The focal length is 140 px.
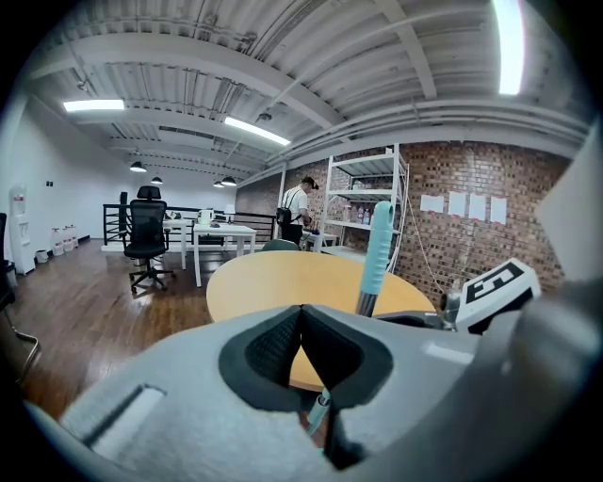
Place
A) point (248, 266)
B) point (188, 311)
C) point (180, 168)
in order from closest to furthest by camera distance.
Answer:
point (248, 266) → point (188, 311) → point (180, 168)

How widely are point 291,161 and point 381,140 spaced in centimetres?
250.3

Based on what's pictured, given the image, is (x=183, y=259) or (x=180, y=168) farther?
(x=180, y=168)

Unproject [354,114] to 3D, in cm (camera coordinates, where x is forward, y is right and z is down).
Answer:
(196.1, 94.6, -222.1)

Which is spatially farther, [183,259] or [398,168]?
[183,259]

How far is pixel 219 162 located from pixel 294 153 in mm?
3208

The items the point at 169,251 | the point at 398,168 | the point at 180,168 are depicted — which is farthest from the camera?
the point at 180,168

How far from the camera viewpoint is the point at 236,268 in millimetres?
603

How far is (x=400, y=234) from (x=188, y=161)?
21.111ft

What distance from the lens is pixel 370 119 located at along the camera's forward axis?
1727 millimetres

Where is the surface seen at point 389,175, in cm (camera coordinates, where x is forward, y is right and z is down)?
(184.7, 133.1, -95.9)

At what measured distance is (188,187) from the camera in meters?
4.12

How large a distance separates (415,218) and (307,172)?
256.3cm

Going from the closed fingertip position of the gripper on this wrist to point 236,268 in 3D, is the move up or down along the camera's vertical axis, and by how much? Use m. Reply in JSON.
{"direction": "down", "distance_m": 0.083}

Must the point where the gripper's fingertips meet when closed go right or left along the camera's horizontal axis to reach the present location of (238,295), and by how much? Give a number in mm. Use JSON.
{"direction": "left", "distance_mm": 209}

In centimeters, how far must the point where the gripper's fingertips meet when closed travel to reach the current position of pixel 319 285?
50.7

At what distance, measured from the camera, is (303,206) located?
207.2cm

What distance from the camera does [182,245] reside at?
1.80 metres

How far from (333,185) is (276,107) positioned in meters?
1.84

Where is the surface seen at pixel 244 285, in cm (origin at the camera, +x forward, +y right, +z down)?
(48.3, -20.8, 17.1)

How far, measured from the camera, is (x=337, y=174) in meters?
2.62

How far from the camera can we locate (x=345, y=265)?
36.33 inches

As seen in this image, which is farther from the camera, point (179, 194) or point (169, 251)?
point (179, 194)

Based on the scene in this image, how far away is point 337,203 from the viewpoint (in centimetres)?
266.4

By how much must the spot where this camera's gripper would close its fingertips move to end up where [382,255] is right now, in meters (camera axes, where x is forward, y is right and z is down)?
(0.017, 0.070, -0.037)

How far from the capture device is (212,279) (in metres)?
0.47

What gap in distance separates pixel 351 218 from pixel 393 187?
0.75 meters
